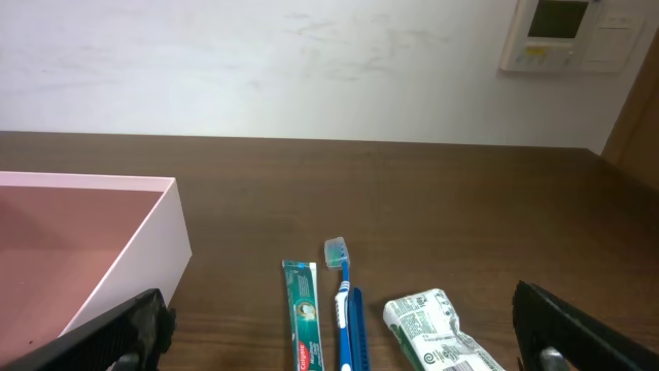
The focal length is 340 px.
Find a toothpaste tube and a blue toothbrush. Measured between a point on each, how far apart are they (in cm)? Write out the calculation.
Toothpaste tube: pixel (299, 271), depth ≈ 31.8 cm
Blue toothbrush: pixel (337, 259), depth ≈ 33.6 cm
Difference in the image plane ≈ 3.8 cm
Depth difference = 33.6 − 31.8 = 1.8 cm
Distance = √(difference in the image plane² + depth difference²) = √(3.8² + 1.8²) = 4.2 cm
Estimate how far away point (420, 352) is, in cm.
23.3
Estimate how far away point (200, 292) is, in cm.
30.6
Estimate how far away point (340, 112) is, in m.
0.603
